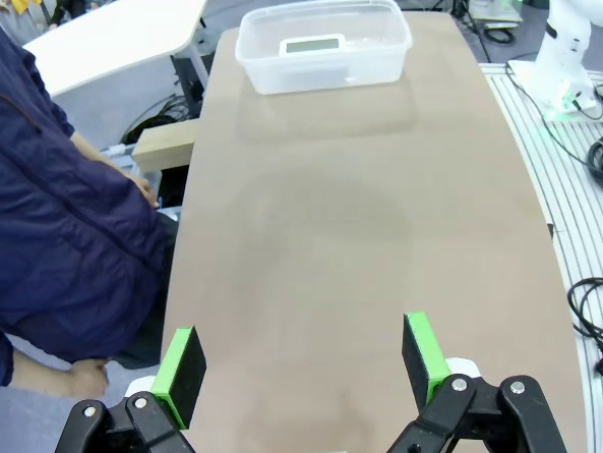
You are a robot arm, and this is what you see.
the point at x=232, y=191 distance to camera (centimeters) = 60.5
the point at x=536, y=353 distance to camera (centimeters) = 41.0
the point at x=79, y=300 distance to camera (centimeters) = 50.3
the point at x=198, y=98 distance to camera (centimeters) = 189.0
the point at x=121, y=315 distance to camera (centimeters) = 57.7
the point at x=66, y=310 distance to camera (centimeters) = 49.6
